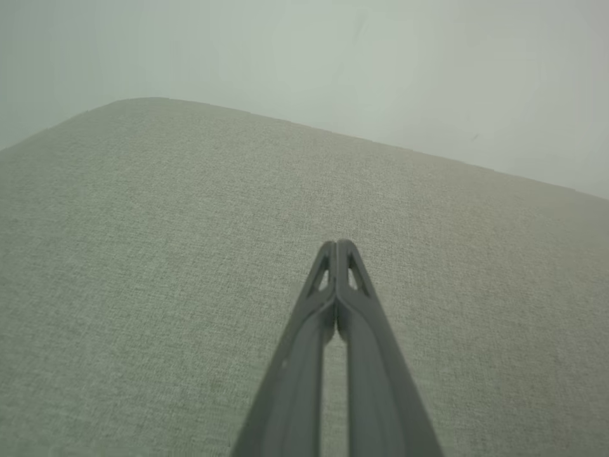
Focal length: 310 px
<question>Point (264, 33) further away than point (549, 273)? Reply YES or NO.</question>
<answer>YES.</answer>
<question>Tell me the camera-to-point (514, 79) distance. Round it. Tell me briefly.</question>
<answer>It's about 53 cm away.</answer>
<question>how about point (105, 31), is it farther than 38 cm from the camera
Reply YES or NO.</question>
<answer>YES.</answer>
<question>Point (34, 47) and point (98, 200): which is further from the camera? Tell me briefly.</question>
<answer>The farther one is point (34, 47).</answer>
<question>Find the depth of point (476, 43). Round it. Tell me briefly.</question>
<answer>Looks like 51 cm.</answer>
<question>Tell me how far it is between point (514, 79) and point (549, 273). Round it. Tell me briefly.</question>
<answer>Approximately 45 cm.</answer>
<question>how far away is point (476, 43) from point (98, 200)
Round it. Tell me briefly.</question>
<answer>Somewhere around 60 cm.</answer>
